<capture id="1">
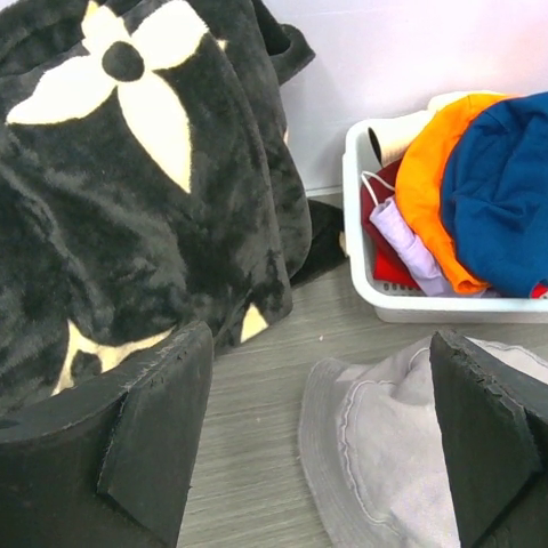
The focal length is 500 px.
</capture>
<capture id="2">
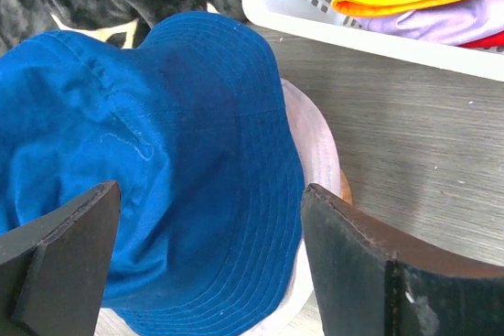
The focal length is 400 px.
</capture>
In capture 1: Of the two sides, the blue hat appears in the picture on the right.
